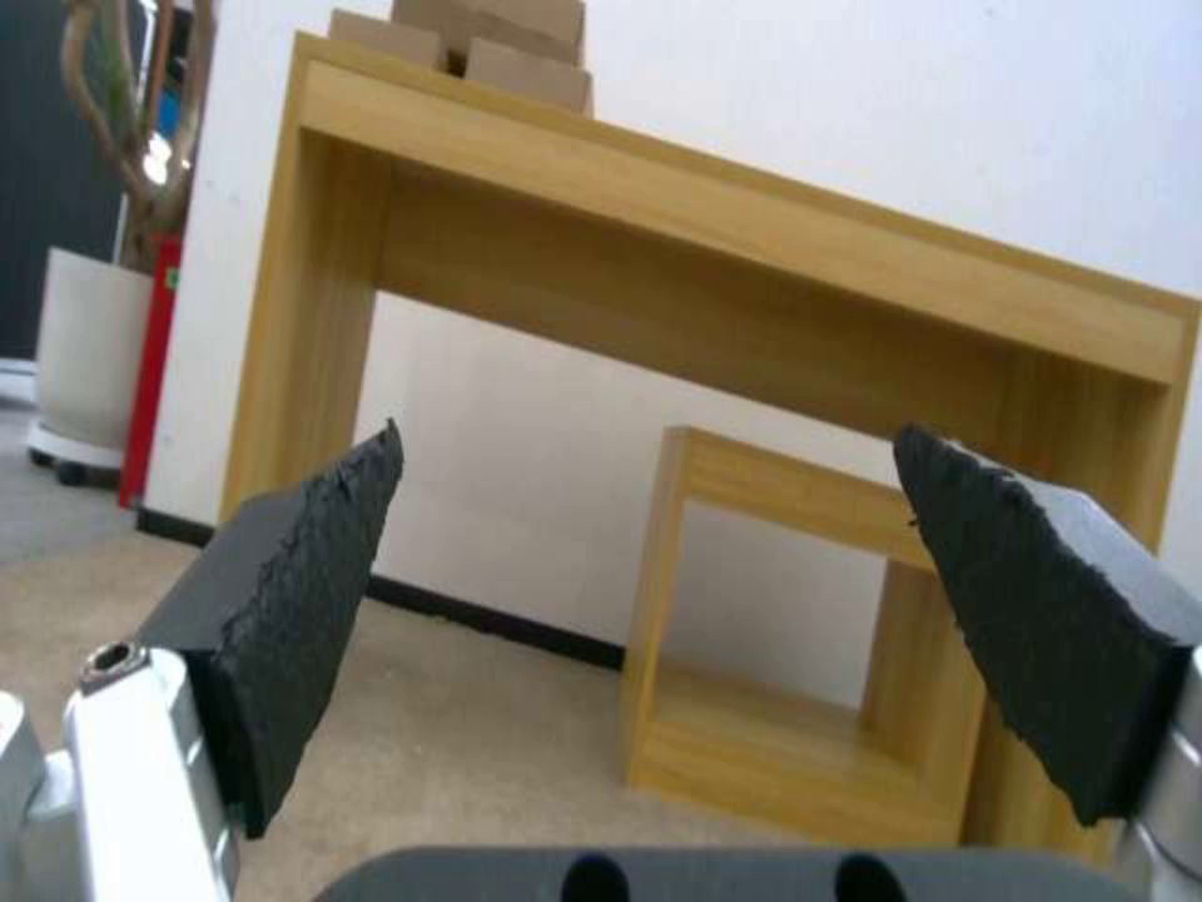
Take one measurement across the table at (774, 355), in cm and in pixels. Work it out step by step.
Real size ≈ 136.8 cm
Edges: (258, 273), (1179, 420)
Size in pixels = √((1179 − 258)² + (420 − 273)²) = 933 px
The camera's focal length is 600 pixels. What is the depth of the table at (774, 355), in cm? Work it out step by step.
Depth = focal length × real size / size in pixels = 600 × 136.8 / 933 = 88.0 cm
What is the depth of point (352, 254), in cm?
112.0
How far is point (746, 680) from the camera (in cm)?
140.6
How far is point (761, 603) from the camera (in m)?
1.556
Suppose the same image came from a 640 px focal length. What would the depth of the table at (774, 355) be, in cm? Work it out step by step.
Depth = focal length × real size / size in pixels = 640 × 136.8 / 933 = 93.8 cm
